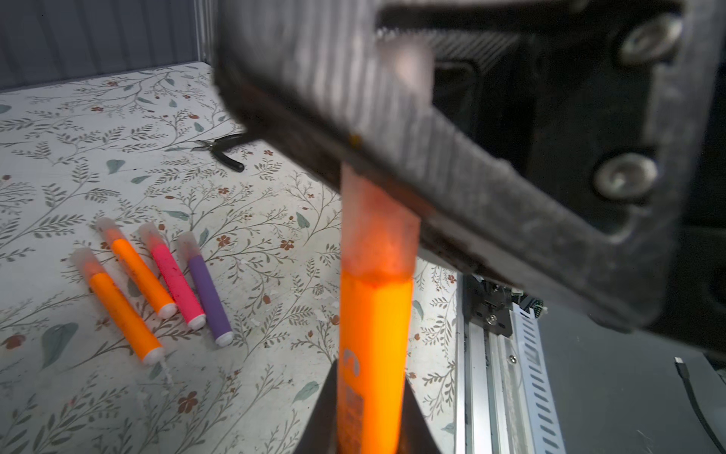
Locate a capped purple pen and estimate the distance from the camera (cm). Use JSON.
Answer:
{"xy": [208, 294], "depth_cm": 25.1}

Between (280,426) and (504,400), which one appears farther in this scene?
(504,400)

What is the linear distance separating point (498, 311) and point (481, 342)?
0.196 ft

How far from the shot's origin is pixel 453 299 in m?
0.372

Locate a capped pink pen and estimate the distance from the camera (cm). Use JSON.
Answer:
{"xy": [175, 285], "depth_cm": 24.7}

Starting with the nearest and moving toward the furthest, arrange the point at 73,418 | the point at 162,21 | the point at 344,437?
the point at 344,437 → the point at 73,418 → the point at 162,21

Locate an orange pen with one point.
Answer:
[373, 334]

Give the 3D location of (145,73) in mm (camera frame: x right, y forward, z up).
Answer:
(-440, 512, 288)

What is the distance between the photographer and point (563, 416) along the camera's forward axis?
0.997 ft

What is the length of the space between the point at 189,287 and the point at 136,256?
6.2 cm

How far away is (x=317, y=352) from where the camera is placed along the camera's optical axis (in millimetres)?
263

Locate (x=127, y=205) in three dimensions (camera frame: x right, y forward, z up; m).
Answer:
(-0.282, 0.304, 0.024)

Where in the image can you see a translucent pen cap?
(377, 235)

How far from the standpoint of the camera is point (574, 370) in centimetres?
35.5

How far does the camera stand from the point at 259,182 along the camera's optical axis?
1.329ft

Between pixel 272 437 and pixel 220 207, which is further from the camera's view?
pixel 220 207

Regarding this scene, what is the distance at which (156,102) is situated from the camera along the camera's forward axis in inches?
18.07

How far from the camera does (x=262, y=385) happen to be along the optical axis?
0.749 ft

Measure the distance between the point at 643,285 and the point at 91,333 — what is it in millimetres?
334

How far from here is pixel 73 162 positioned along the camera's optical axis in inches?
12.56

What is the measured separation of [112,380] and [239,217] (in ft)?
0.640
